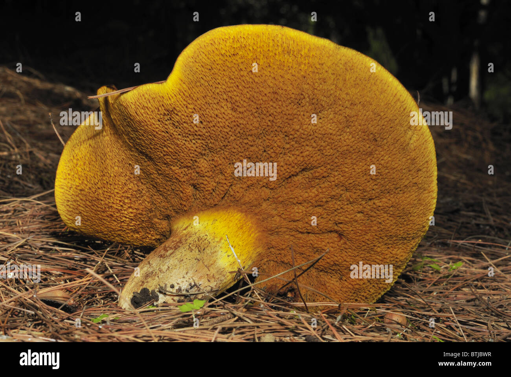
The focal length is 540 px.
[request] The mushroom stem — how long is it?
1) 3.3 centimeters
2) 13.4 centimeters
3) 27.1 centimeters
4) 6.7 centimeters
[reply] 4
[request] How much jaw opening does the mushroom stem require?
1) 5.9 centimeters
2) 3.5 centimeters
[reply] 2
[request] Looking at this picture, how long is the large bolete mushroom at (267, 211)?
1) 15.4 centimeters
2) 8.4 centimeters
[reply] 1
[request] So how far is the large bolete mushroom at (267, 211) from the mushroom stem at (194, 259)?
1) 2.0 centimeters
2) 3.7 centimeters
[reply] 2
